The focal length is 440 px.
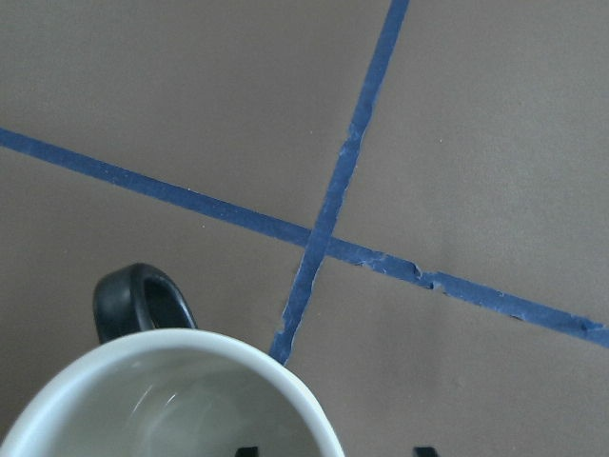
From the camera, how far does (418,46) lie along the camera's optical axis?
24.9cm

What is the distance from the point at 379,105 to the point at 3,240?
8.28 inches

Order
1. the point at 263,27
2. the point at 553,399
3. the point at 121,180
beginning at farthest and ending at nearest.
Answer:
the point at 263,27
the point at 121,180
the point at 553,399

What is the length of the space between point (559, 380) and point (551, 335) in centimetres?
1.9

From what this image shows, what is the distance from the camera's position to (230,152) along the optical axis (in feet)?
0.774

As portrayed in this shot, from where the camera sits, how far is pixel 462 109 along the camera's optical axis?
0.236 m

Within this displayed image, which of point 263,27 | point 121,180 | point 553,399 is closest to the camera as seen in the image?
point 553,399

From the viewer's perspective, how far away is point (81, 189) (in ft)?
0.769

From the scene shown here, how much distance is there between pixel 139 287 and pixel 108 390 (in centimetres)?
3.5

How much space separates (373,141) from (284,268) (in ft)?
0.270

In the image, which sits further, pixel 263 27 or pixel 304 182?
pixel 263 27

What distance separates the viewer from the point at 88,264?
222 mm

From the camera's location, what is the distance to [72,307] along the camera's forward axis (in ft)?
0.710

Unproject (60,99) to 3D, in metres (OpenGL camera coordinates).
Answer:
(-0.139, 0.075, -0.252)

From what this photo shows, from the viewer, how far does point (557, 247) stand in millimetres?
212

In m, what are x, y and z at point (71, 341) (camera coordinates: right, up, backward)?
(-0.112, -0.053, -0.212)

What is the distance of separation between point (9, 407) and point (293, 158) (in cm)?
18.1

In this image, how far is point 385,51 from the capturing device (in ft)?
0.814

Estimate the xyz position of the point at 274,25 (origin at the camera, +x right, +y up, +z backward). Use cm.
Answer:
(-1.8, 12.0, -25.8)

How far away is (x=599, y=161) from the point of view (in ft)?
0.733

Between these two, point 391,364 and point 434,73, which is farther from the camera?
point 434,73

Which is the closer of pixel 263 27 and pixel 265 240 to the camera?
pixel 265 240

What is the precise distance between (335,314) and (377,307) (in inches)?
0.79
